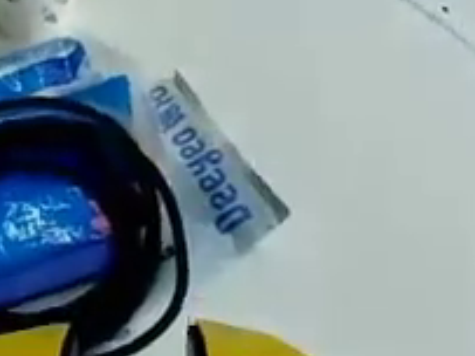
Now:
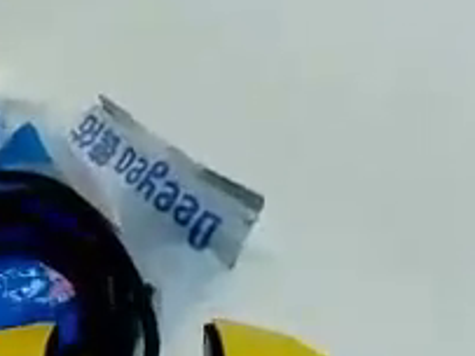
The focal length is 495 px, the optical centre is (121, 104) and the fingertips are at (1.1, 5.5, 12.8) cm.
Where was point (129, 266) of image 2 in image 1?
[170, 223]
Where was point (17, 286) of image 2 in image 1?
[60, 208]
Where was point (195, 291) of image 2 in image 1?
[212, 264]
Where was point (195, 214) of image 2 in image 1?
[230, 203]
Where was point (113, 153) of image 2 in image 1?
[174, 126]
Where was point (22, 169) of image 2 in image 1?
[99, 110]
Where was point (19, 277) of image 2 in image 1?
[64, 200]
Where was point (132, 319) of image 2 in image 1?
[157, 267]
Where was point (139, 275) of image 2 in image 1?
[175, 235]
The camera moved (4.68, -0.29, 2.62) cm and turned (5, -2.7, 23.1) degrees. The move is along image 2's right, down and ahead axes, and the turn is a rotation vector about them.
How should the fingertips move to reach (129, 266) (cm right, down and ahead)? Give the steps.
In image 1: (170, 223)
Lens distortion: small
Corrected for the turn = (170, 223) rotated by (-5, 2.7, -23.1) degrees = (247, 235)
Parallax in x = 247 - 129 = 118 px
Pixels from centre = 247 - 121 = 126 px
Depth = (focal length × move right - pixels from centre × move ahead) / parallax = (495 × 4.68 - 126 × 2.62) / 118 = (2316.6 - 330.12) / 118 = 1986.48 / 118 = 16.8 cm
Right of the camera ≈ 0.3 cm
Down from the camera ≈ 5.7 cm
Offset = (right, down, depth) - fingertips = (0.3, 5.7, 16.8) - (1.1, 5.5, 12.8) = (-0.8, 0.2, 4.0) cm
Between the fingers? no
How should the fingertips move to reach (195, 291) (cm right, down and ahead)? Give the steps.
In image 1: (212, 264)
Lens distortion: large, but it mostly cancels out here
Corrected for the turn = (212, 264) rotated by (-5, 2.7, -23.1) degrees = (306, 258)
Parallax in x = 306 - 195 = 111 px
Pixels from centre = 306 - 121 = 185 px
Depth = (focal length × move right - pixels from centre × move ahead) / parallax = (495 × 4.68 - 185 × 2.62) / 111 = (2316.6 - 484.7) / 111 = 1831.9 / 111 = 16.5 cm
Right of the camera ≈ 2.6 cm
Down from the camera ≈ 6.7 cm
Offset = (right, down, depth) - fingertips = (2.6, 6.7, 16.5) - (1.1, 5.5, 12.8) = (1.5, 1.2, 3.7) cm
Between the fingers? no
